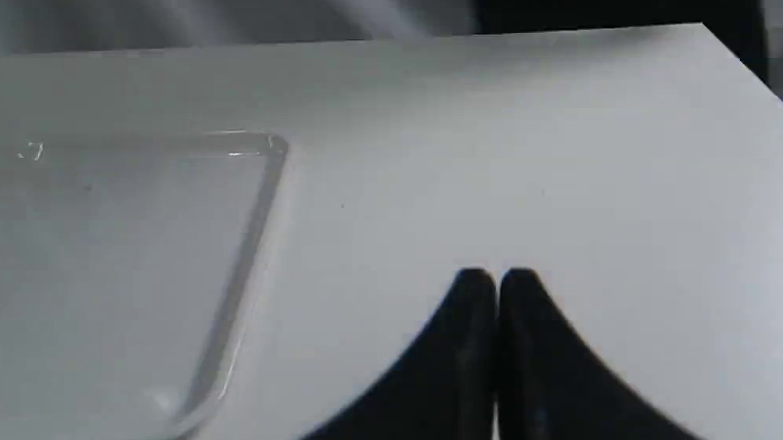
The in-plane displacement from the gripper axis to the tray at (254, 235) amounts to 142 mm to the left and 116 mm down.
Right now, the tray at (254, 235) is 321 mm from the gripper tips.
